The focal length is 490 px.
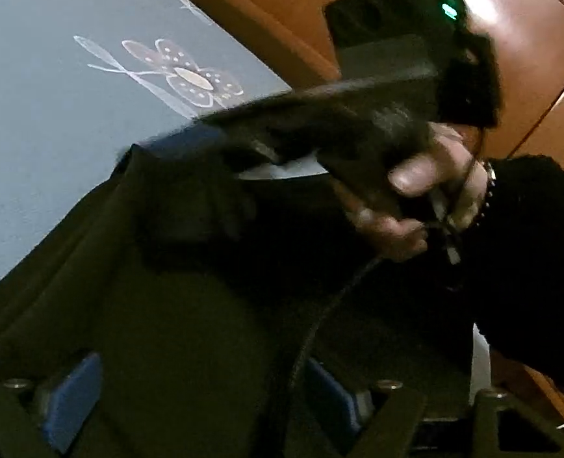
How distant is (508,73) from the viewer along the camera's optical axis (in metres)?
0.693

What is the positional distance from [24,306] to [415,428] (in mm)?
121

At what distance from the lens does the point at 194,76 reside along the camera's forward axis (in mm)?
485

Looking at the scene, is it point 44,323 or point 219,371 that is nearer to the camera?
point 44,323

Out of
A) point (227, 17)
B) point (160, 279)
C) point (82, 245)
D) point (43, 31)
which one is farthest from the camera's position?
point (227, 17)

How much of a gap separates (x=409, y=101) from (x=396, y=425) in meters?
0.146

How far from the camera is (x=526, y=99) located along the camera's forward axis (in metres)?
0.689

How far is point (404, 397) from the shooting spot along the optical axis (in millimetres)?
99

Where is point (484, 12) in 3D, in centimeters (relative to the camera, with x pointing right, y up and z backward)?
(34.7, 35.4, -69.5)

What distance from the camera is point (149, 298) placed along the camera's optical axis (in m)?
0.187

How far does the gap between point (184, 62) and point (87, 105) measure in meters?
0.243

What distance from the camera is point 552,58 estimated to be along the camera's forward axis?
0.679 m

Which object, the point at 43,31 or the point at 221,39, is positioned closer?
the point at 43,31

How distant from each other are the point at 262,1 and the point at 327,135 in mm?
691

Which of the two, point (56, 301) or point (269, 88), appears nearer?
point (56, 301)

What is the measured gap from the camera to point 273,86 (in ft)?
2.237

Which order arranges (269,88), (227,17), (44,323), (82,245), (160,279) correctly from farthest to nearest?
(227,17) > (269,88) > (160,279) > (82,245) > (44,323)

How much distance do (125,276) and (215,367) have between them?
0.052 m

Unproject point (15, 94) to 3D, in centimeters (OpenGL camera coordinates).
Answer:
(-14.8, 7.9, -23.6)

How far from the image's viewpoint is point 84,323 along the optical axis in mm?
155

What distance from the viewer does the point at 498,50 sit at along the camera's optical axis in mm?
694

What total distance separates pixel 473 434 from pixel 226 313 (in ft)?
0.479

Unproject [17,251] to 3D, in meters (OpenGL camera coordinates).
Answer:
(-0.098, -0.008, -0.162)
